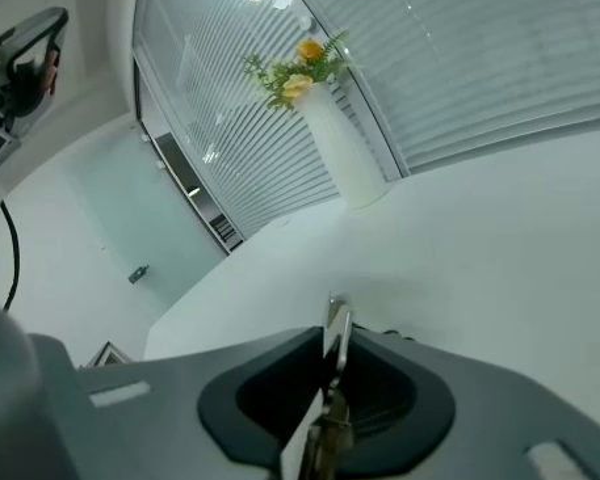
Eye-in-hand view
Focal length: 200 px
the spot at (368, 303) camera range: 180 millimetres.
distance the spot at (281, 140) to the spot at (416, 294): 575 millimetres.
the spot at (222, 222) to the spot at (433, 308) straight line: 2685 millimetres.
sensor-to-spot at (433, 308) distance: 130 millimetres.
